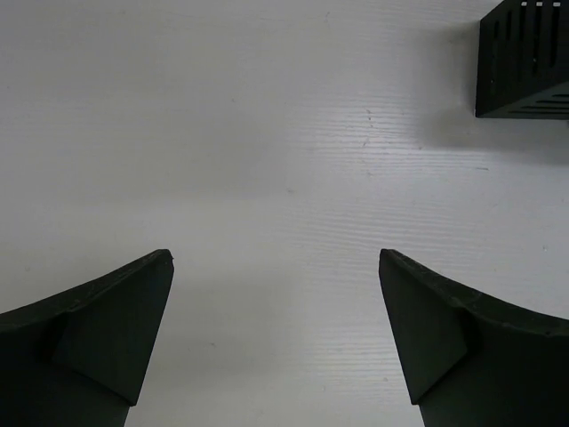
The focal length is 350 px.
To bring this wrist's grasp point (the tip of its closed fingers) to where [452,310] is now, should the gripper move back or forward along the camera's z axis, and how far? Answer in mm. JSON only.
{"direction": "back", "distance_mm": 65}

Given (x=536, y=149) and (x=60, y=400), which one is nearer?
(x=60, y=400)

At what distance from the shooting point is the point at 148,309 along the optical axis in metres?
0.126

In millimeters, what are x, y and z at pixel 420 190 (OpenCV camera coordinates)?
(102, -21, 265)

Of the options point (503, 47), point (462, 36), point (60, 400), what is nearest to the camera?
point (60, 400)

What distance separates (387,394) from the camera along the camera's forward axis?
0.893ft

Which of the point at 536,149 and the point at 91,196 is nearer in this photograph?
the point at 91,196

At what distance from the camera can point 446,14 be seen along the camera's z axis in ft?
0.853

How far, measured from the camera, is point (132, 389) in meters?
0.113

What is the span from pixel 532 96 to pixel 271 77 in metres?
0.169

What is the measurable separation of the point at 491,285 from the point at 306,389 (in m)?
0.167

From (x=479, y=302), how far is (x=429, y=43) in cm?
23.9

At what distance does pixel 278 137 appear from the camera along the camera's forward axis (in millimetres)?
255

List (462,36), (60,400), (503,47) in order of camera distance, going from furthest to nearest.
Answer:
(462,36) > (503,47) > (60,400)

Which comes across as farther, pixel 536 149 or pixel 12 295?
pixel 536 149

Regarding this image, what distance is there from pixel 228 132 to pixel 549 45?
20.0 cm

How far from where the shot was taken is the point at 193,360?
10.23 inches

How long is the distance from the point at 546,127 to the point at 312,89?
7.36 inches

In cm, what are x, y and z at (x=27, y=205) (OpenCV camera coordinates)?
(-18.5, -0.9, 24.5)

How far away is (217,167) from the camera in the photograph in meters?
0.253

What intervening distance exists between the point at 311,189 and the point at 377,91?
0.290 ft

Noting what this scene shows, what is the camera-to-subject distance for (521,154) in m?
0.270

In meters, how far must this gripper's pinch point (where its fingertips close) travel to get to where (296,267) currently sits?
0.115

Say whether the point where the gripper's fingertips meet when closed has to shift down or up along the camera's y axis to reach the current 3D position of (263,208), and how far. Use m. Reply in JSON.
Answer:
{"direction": "up", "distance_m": 0.023}

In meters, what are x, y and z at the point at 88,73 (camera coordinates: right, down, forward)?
(-0.141, -0.103, 0.244)

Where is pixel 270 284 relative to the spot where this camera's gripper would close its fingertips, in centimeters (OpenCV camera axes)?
(-0.6, 3.3, 11.1)

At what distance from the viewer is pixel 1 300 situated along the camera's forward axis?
0.247 metres
